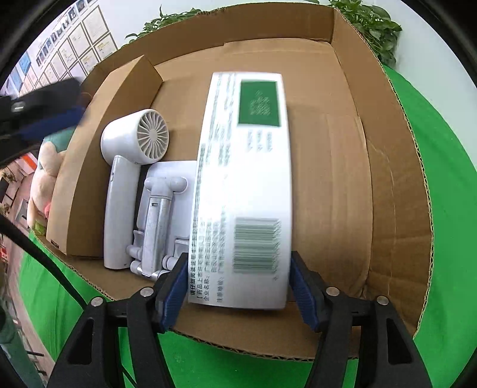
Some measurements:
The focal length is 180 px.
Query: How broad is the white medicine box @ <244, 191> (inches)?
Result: 2.3 inches, roughly.
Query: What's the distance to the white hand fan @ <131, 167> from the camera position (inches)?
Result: Its depth is about 5.4 inches.
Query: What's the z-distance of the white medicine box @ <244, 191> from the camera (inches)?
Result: About 4.4 inches from the camera.
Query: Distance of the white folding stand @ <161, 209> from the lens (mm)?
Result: Estimated at 124 millimetres.
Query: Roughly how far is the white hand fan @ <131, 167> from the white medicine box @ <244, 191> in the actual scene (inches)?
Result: Somewhere around 4.0 inches.
